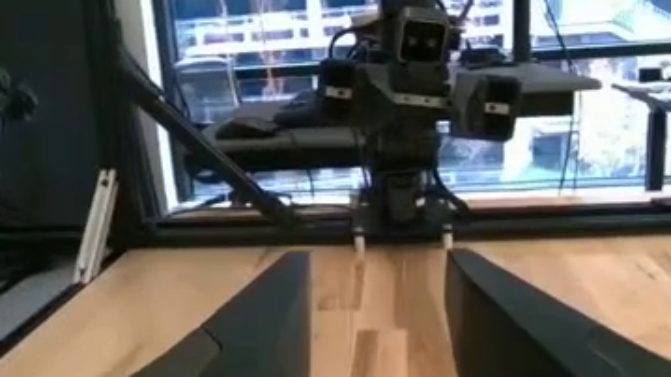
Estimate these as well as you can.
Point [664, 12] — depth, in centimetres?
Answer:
339.8
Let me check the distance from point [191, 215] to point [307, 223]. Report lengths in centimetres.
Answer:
18.8
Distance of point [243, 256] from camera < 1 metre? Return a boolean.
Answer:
true
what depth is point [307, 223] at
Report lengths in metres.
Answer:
0.774
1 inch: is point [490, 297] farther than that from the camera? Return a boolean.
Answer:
true
